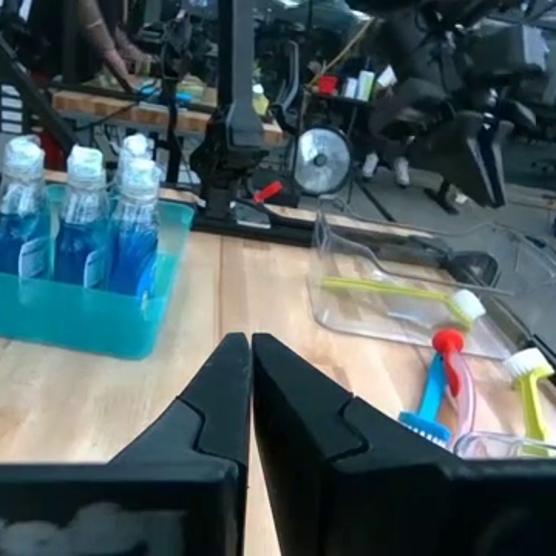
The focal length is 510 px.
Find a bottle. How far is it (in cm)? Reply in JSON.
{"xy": [82, 241], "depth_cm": 40.7}
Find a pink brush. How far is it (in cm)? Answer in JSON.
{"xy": [450, 339], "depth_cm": 51.2}
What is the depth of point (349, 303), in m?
0.599
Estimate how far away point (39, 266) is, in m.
0.430
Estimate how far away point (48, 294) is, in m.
0.420
